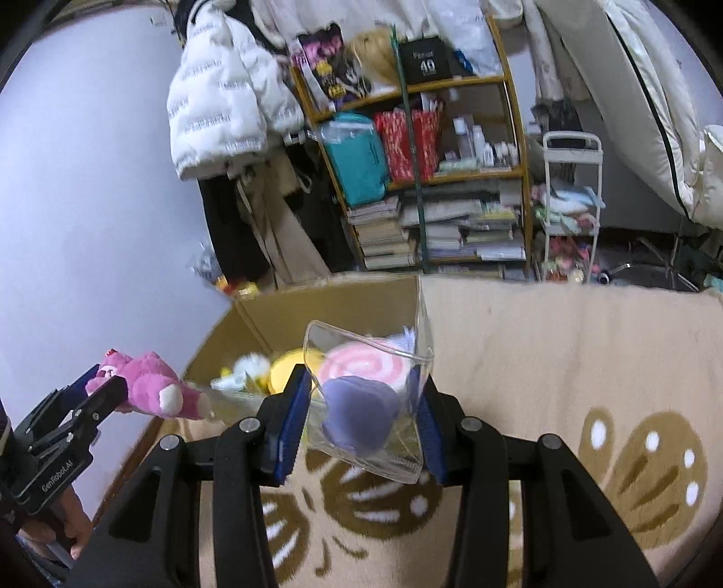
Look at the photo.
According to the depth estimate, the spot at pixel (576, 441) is 17.9 cm from the camera.
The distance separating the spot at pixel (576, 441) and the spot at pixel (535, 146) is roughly 80.1 cm.
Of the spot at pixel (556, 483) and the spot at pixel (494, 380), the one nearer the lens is the spot at pixel (556, 483).
